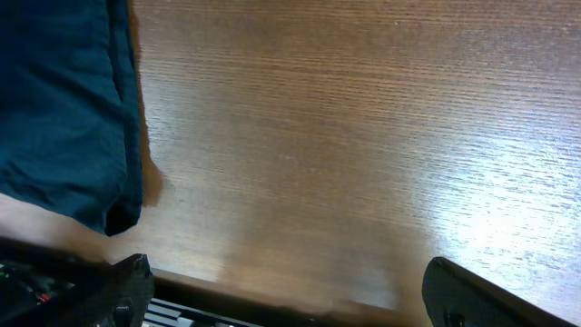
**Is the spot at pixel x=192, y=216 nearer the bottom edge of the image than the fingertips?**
No

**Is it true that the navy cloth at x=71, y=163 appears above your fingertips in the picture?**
Yes

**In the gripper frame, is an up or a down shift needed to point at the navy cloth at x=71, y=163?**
Down

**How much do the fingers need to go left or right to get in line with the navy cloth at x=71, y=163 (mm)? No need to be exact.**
205 millimeters left

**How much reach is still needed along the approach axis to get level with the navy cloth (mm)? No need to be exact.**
Approx. 175 millimeters

